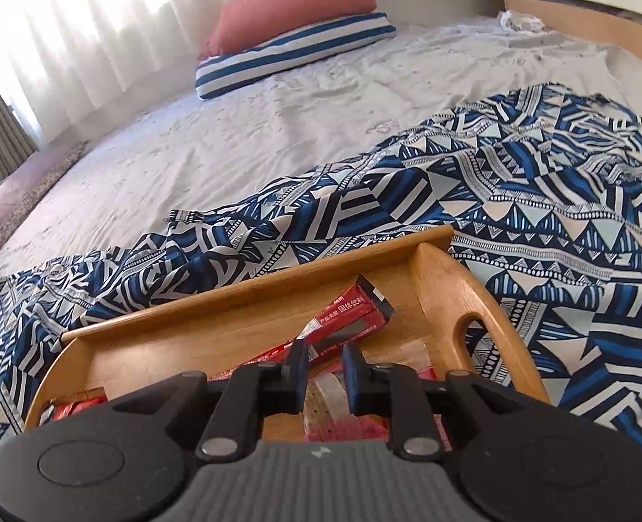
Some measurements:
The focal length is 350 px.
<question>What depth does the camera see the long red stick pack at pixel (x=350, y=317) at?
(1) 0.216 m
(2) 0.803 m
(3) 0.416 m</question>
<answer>(1) 0.216 m</answer>
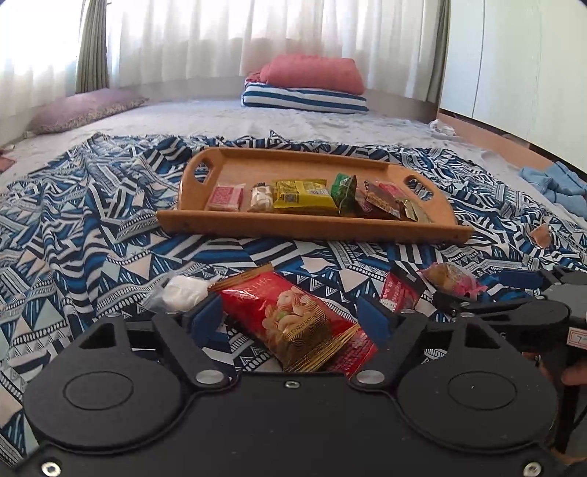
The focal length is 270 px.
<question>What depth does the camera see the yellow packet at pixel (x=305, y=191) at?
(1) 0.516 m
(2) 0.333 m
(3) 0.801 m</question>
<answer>(2) 0.333 m</answer>
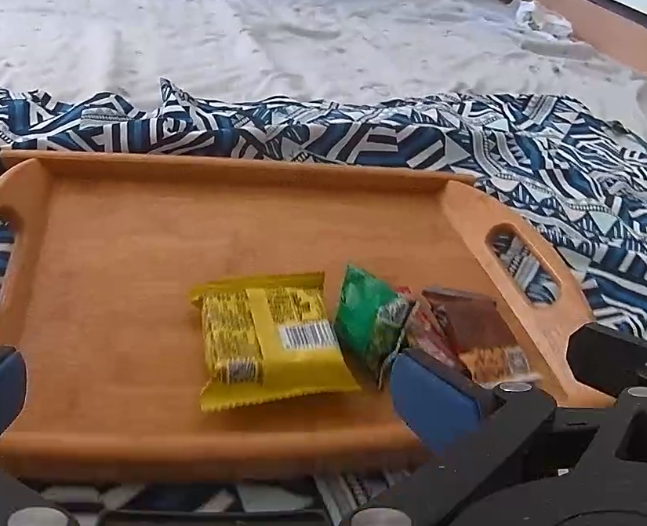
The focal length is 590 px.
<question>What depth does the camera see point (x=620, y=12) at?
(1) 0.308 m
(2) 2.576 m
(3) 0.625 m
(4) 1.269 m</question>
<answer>(4) 1.269 m</answer>
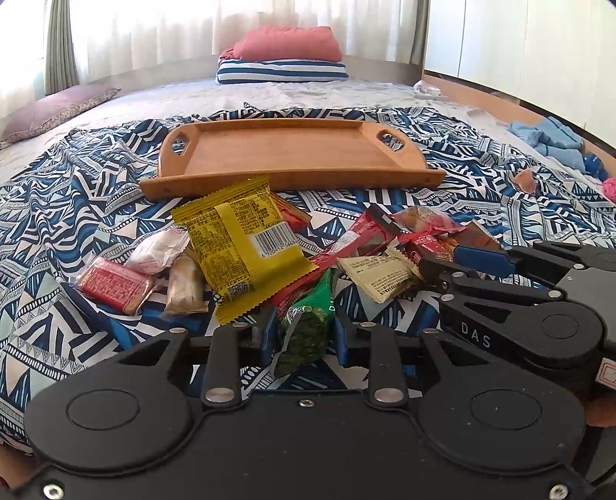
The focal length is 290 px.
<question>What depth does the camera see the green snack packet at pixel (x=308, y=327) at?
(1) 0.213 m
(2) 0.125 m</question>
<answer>(2) 0.125 m</answer>
